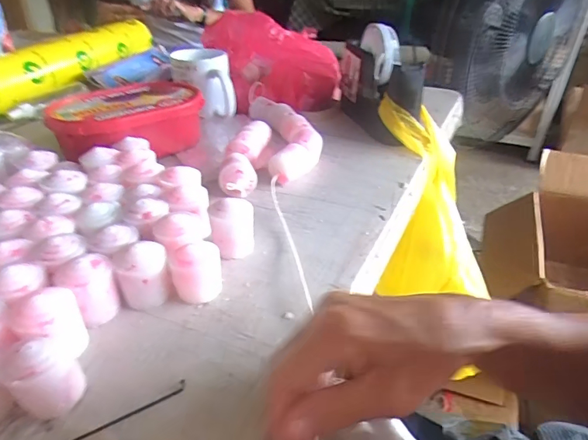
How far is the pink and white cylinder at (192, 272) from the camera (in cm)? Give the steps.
Endpoints: (198, 241), (197, 304)
Real size: about 4.9 cm
Apparent size = sqrt((198 - 197)^2 + (304 - 241)^2) = 63 px
Focal length: about 450 px
Distance from the camera = focal length * real size / apparent size = 450 * 4.9 / 63 = 35.0 cm
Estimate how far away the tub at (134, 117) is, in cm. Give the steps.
Endpoints: (44, 124), (200, 117)
Real size: about 20.2 cm
Apparent size = sqrt((200 - 44)^2 + (124 - 117)^2) = 156 px
Distance from the camera = focal length * real size / apparent size = 450 * 20.2 / 156 = 58.3 cm
